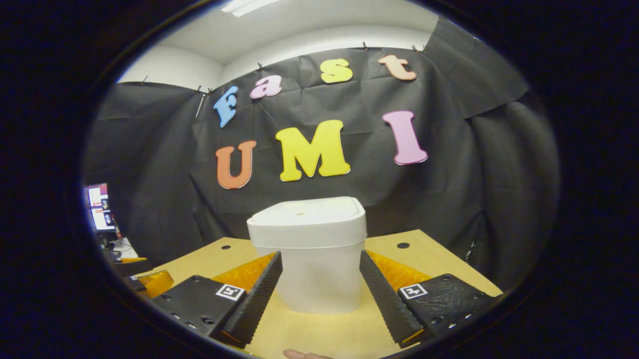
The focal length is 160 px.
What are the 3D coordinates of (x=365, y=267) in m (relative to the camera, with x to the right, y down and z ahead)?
(0.041, 0.088, 0.127)

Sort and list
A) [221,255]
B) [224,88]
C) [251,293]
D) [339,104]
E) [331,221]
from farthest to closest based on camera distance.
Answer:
[224,88]
[339,104]
[221,255]
[331,221]
[251,293]

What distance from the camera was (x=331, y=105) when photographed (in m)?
0.76

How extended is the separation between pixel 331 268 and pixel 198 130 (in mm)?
1337

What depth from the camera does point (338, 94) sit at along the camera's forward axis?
74.2 cm

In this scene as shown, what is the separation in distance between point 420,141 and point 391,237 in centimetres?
53.7

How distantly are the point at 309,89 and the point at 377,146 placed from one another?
1.830 feet

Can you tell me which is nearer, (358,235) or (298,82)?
(358,235)

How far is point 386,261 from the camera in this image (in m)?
0.12

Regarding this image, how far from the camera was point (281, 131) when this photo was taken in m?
0.80

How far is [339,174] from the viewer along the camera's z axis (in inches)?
29.43

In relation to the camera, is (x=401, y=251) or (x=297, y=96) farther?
(x=297, y=96)

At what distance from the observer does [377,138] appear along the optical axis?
69.6cm

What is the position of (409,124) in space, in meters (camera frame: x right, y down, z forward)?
(0.426, -0.330, 0.635)

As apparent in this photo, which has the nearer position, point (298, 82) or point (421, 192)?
point (421, 192)

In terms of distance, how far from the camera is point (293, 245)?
0.23m

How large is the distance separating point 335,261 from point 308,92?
0.94 metres

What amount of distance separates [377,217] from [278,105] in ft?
2.90

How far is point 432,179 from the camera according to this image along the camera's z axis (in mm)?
633

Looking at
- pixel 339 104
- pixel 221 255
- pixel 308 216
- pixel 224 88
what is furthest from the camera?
pixel 224 88

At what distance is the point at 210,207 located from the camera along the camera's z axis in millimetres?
864

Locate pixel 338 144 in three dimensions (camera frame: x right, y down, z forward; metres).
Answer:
(0.080, -0.220, 0.745)

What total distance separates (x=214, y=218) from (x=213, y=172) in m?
0.36
